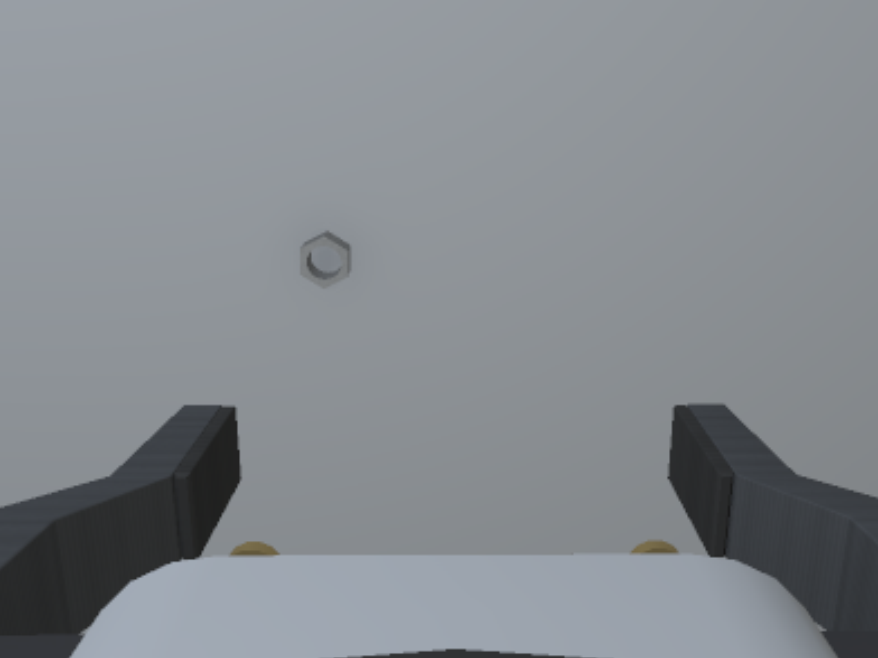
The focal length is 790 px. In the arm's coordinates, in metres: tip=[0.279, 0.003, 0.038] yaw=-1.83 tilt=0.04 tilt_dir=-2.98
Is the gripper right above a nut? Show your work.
Nut: at (314, 271)
Where the gripper would land: (452, 334)
Gap right in the image ≈ -0.029 m
Gap up in the image ≈ 0.015 m
Image right, in the arm's axes = (cos(yaw), sin(yaw)) = (cos(-1.83), sin(-1.83)) = (-0.256, -0.967)
Image up, in the arm's axes = (-sin(yaw), cos(yaw)) = (0.967, -0.256)
Move = gap right × image right + gap up × image up = -0.029 × (-0.256, -0.967) + 0.015 × (0.967, -0.256) = (0.022, 0.024) m
Goal = tip + move = (0.279, 0.003) + (0.022, 0.024) = (0.301, 0.027) m
Length of the move = √(0.022² + 0.024²) = 0.033 m
Lined up (within 0.02 m)? 0.033 ≥ 0.02, so no
